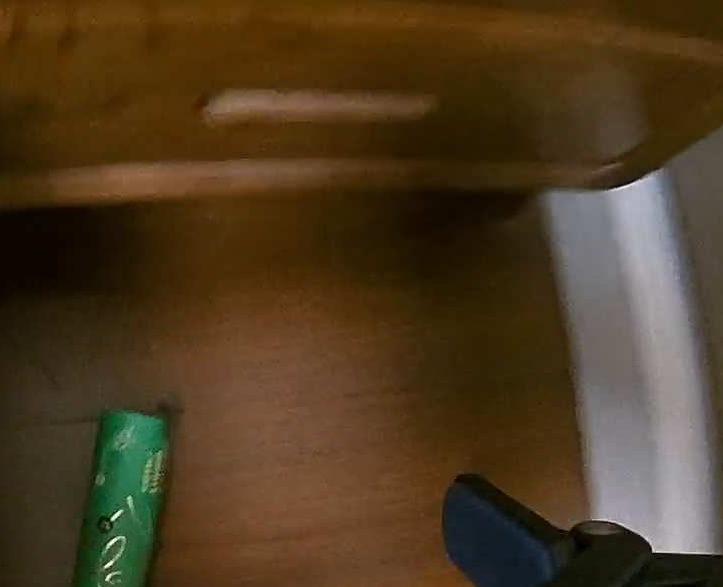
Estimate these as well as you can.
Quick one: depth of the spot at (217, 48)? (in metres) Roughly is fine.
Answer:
0.28 metres.
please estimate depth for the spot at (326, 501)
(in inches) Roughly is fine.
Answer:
19 inches.
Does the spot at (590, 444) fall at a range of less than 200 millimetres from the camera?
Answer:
No.
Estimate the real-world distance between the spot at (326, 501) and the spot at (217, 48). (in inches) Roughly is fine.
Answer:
12 inches.
